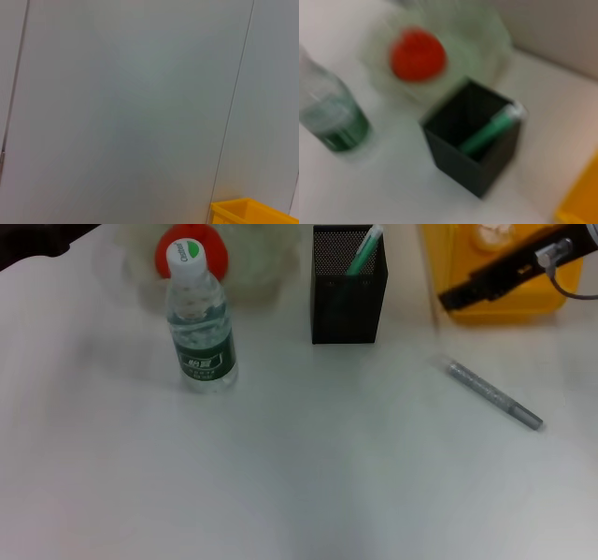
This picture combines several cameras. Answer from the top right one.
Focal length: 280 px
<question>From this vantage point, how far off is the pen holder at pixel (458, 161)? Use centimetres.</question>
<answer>27.0 centimetres.</answer>
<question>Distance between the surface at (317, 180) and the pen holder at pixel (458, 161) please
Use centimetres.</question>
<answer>19.3 centimetres.</answer>
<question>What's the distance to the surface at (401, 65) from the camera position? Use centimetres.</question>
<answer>39.8 centimetres.</answer>
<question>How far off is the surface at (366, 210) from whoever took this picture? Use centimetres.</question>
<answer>32.3 centimetres.</answer>
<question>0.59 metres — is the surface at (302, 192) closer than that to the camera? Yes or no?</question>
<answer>Yes.</answer>
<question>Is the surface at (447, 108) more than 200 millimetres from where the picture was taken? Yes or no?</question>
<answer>Yes.</answer>
